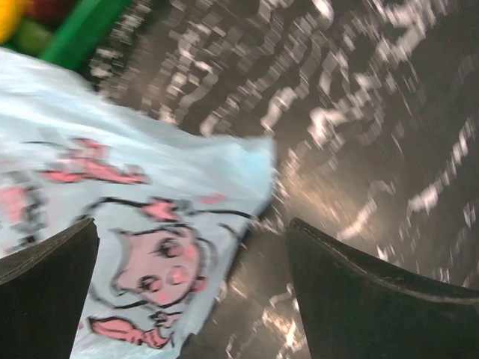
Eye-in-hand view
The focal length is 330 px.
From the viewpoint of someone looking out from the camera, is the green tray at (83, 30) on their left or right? left
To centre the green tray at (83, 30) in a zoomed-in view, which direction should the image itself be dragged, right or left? right
